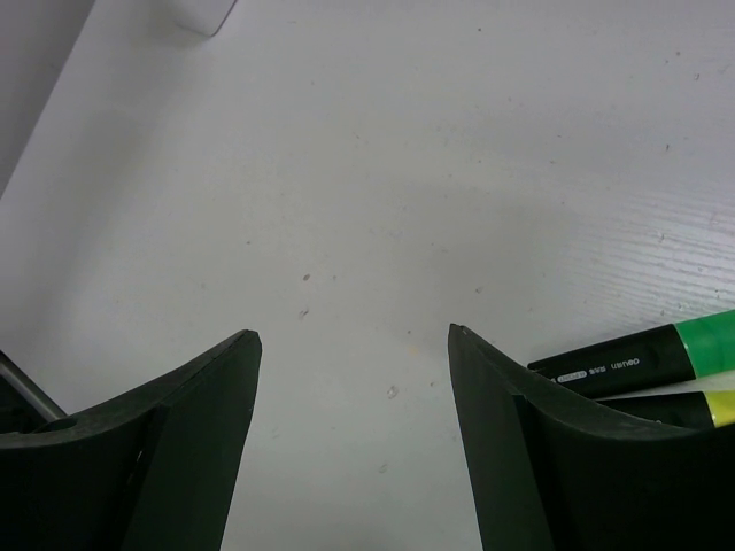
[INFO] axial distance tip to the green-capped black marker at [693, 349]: 2.7cm
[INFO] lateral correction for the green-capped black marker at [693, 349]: Right
